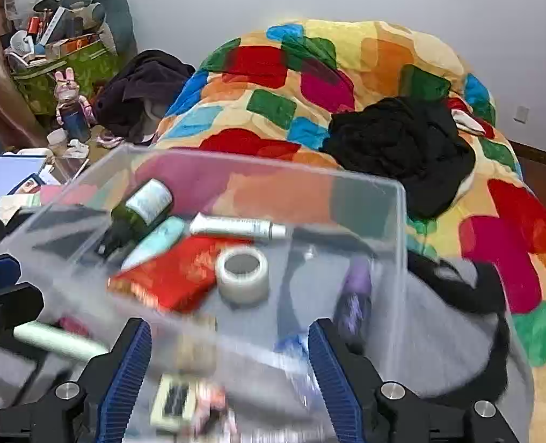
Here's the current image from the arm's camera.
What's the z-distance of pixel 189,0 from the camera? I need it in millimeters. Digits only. 1412
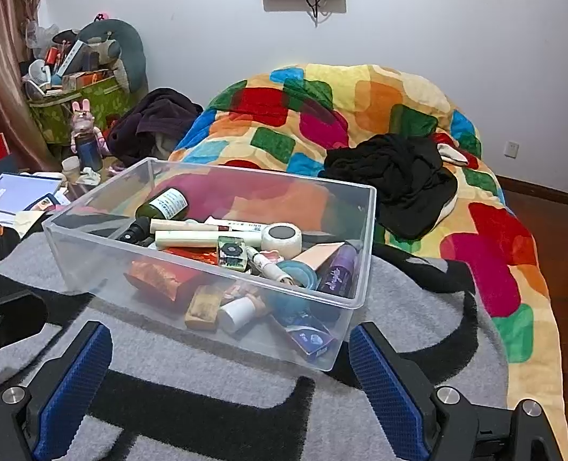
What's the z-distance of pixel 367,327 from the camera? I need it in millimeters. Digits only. 109
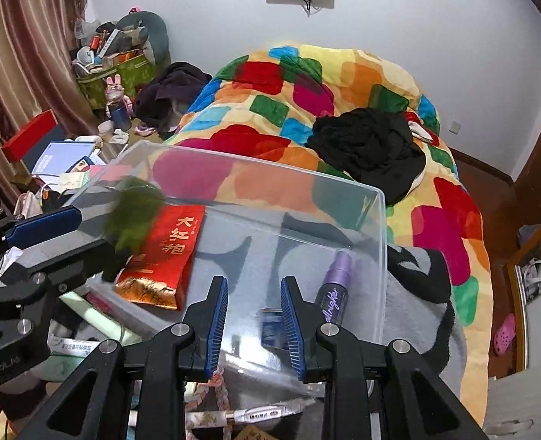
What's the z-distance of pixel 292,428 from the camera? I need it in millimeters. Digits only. 120
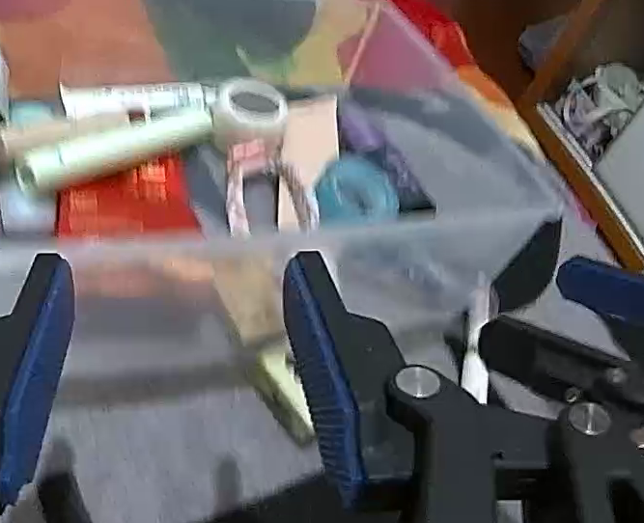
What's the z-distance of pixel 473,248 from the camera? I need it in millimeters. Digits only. 218
